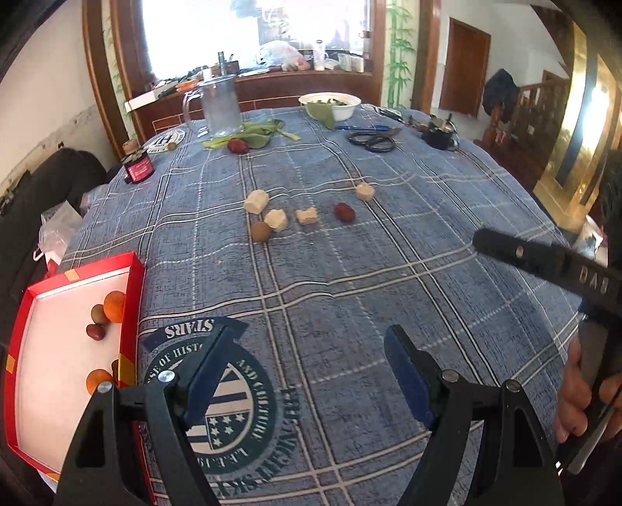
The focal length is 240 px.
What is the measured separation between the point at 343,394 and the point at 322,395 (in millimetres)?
15

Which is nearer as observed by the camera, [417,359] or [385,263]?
[417,359]

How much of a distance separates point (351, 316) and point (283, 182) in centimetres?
21.6

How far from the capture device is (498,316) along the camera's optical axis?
0.185 metres

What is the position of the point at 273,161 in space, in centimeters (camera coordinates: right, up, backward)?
(-5.8, 17.0, -37.3)

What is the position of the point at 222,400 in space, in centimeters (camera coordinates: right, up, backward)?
(-6.6, -10.6, -15.5)

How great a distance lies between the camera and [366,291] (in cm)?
21.6

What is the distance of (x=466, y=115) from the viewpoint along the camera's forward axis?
10.038ft

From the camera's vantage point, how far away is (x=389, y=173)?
0.346 metres

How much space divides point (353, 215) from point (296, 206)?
0.072 metres

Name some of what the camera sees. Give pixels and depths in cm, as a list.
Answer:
- orange fruit [115,306]: 17.6 cm
- red fruit [344,212]: 27.1 cm
- leafy greens [253,134]: 41.4 cm
- printed crest [233,408]: 15.2 cm

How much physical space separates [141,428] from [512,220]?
0.538 m

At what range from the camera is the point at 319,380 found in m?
0.167

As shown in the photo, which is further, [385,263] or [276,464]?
[385,263]

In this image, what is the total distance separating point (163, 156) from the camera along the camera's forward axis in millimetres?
443

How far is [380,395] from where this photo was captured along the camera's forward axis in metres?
0.155

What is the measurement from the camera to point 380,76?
75.9 centimetres

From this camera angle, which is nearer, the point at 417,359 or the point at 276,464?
the point at 417,359
